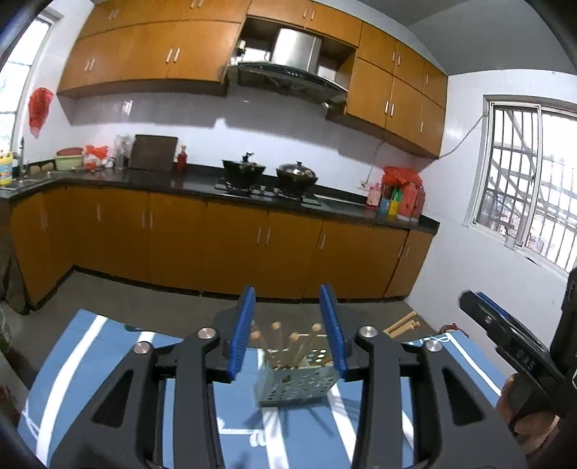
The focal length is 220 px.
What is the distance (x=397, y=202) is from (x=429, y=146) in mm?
648

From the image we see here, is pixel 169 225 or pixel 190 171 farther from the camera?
pixel 190 171

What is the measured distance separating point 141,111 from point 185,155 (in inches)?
24.82

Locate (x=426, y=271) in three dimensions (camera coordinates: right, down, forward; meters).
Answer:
(1.316, 0.356, 1.795)

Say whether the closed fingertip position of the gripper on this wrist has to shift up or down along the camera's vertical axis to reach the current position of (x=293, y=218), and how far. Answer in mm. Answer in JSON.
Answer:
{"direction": "up", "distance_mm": 132}

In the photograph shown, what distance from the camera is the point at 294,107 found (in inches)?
65.91

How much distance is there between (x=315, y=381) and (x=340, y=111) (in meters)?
1.73

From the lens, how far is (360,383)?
0.39m

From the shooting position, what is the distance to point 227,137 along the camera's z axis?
164.4cm

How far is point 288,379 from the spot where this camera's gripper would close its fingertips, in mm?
231

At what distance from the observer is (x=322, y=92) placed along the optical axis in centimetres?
139.7

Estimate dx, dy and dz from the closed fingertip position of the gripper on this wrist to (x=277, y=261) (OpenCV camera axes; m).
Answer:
(-0.072, 0.151, 1.368)

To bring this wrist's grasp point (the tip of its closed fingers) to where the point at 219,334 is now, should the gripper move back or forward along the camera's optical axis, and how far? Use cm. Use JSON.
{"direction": "back", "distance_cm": 4.8}

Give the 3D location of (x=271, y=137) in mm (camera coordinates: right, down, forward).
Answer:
(-140, -800, 1724)

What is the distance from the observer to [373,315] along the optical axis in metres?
1.68

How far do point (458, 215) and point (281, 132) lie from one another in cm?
169.2

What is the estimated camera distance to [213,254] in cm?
137.7

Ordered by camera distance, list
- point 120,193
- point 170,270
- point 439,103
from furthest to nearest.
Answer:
1. point 439,103
2. point 170,270
3. point 120,193

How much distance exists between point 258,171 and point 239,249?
21.16 inches

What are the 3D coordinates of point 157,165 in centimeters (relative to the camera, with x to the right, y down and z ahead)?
(-106.3, -55.9, 152.4)

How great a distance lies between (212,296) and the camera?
59.83 inches

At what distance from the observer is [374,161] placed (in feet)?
6.53

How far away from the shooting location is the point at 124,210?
3.693 feet

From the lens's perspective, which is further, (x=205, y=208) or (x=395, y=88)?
(x=395, y=88)

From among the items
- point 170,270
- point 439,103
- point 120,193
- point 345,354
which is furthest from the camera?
point 439,103

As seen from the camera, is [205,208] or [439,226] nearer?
[205,208]

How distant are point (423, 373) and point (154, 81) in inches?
72.29
